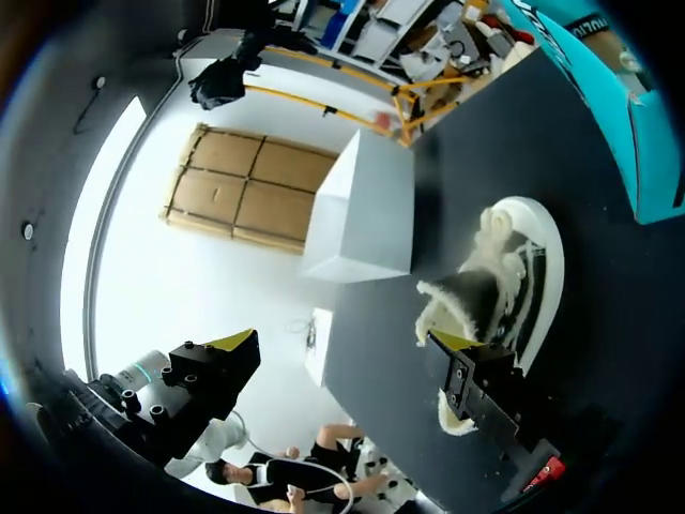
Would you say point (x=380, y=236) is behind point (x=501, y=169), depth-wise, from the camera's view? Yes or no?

Yes.

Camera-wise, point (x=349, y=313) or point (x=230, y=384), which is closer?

Point (x=230, y=384).

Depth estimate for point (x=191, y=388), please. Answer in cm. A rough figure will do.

Around 5 centimetres.

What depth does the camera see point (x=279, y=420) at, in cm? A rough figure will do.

Around 134 centimetres.

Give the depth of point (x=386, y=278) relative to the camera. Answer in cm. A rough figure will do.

Around 48 centimetres.

